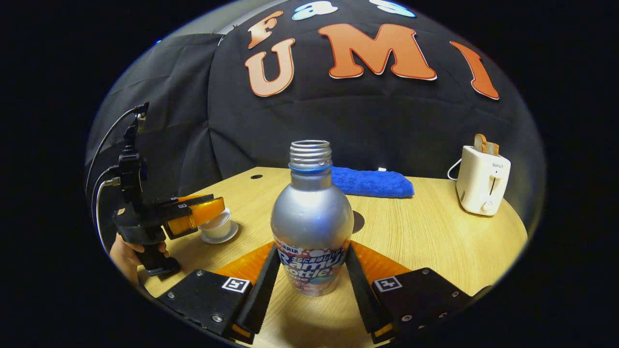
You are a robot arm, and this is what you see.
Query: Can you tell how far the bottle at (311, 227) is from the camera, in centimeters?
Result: It's roughly 8.8 cm from the lens.
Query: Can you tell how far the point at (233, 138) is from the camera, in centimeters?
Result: It's roughly 72.6 cm from the lens.
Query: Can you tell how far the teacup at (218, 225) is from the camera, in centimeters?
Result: It's roughly 23.9 cm from the lens.
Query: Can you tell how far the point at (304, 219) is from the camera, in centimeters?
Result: It's roughly 8.9 cm from the lens.
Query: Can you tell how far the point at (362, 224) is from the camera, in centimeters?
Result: It's roughly 28.0 cm from the lens.
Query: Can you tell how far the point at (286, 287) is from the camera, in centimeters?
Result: It's roughly 16.0 cm from the lens.
